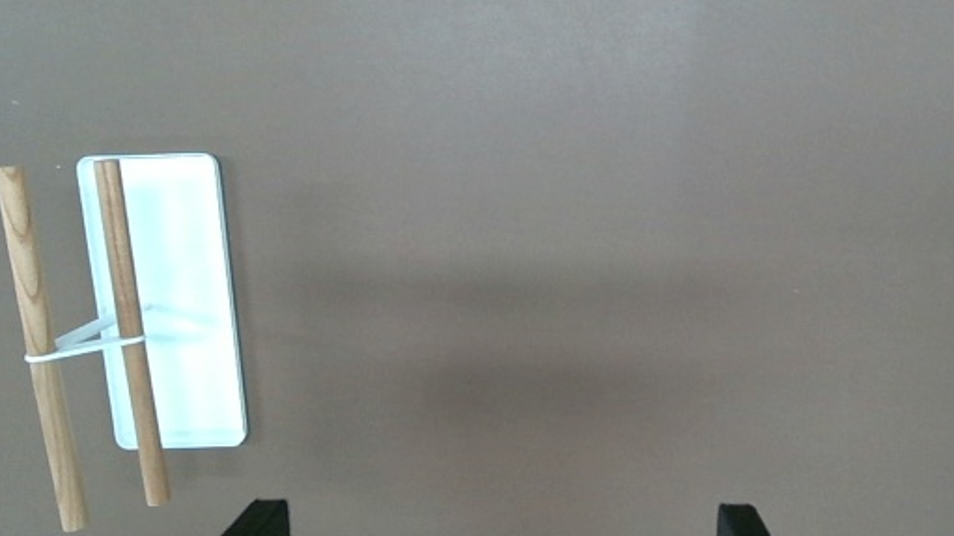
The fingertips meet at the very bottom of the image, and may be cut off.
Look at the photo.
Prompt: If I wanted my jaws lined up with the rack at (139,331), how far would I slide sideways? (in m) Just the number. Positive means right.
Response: -0.270

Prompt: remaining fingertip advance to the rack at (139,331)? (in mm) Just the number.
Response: 319

